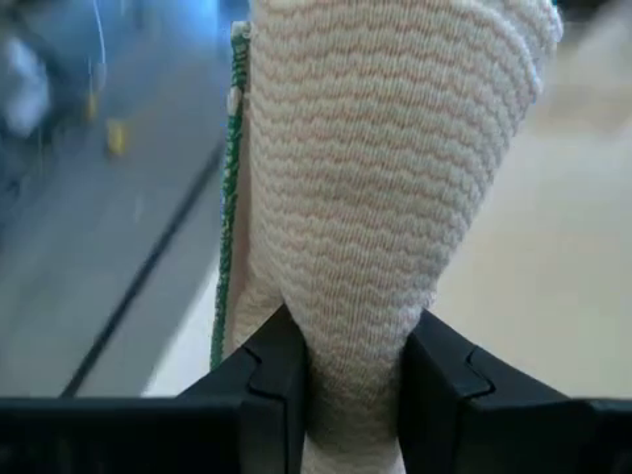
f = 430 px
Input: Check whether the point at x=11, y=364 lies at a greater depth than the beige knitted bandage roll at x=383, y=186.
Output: yes
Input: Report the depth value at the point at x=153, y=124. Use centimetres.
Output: 227.6
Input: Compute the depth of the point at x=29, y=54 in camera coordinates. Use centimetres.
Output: 253.4
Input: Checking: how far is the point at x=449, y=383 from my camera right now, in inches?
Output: 2.5
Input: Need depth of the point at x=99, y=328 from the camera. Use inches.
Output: 67.5
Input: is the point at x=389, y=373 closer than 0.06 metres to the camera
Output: no
